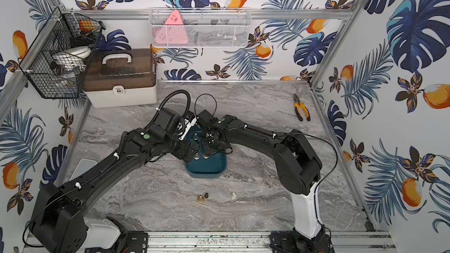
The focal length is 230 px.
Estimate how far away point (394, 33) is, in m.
0.771
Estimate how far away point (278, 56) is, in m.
1.148
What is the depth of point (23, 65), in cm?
73.4
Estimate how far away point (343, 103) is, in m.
1.025
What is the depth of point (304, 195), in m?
0.545
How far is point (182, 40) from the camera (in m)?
0.919
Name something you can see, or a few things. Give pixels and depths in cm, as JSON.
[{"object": "orange black pliers", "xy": [298, 105], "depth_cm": 113.5}, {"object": "white storage case brown lid", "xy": [118, 77], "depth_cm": 104.1}, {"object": "black wire basket", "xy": [55, 63], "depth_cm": 85.3}, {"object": "pink triangle card", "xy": [174, 27], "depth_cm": 94.2}]
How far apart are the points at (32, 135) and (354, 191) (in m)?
1.218
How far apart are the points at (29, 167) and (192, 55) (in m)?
0.813
